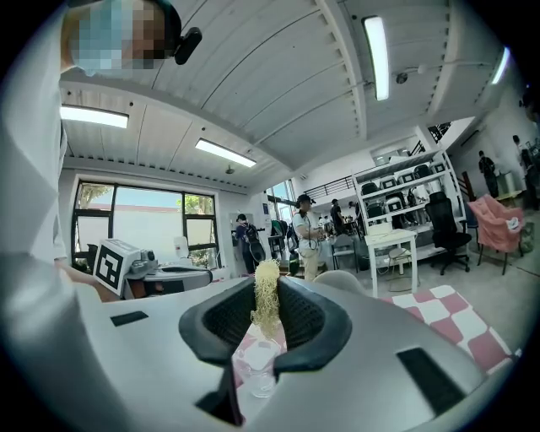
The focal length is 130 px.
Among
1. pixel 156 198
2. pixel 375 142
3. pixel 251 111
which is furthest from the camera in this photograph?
pixel 156 198

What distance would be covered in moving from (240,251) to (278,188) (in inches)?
133.64

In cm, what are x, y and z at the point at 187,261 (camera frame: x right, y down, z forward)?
(-168.7, 98.4, 231.9)

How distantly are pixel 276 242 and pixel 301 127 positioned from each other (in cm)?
381.6

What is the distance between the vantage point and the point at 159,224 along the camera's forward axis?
2.486m

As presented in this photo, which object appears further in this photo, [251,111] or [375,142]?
[375,142]

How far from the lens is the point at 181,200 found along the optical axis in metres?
3.033

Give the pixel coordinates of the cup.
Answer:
(261, 375)

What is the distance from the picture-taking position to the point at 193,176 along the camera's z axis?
3.046m

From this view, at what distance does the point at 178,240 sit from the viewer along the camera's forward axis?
7.706 ft

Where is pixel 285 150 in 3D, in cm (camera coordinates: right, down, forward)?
(39.4, -147.4, 277.0)

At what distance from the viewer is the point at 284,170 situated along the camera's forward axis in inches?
139.21

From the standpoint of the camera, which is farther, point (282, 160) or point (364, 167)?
point (364, 167)

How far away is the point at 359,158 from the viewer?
19.469ft

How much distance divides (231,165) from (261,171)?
37.04 inches

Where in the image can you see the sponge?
(266, 275)

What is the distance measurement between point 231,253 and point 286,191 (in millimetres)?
3719

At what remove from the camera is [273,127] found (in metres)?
2.049

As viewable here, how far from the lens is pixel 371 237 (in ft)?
5.060
